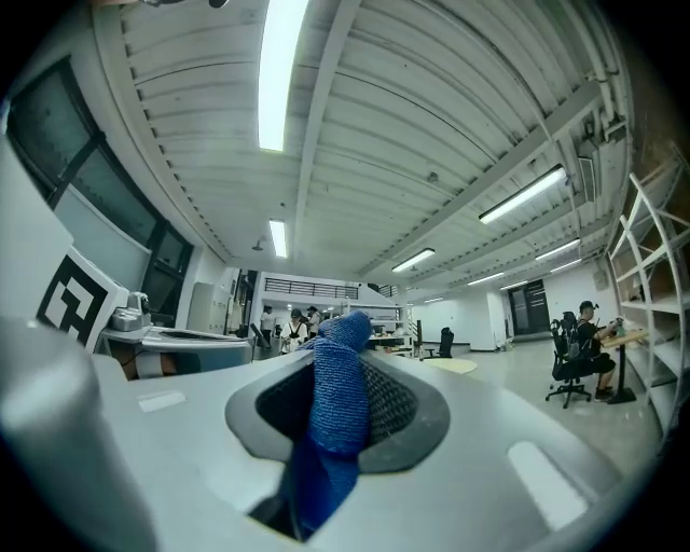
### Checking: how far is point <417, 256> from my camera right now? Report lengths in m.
Estimated at 2.742 m.

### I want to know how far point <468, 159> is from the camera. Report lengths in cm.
The depth is 123.2 cm.

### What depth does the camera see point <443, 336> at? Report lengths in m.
About 3.069 m from the camera.

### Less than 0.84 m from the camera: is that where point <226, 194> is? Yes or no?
no

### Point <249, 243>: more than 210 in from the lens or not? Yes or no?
no

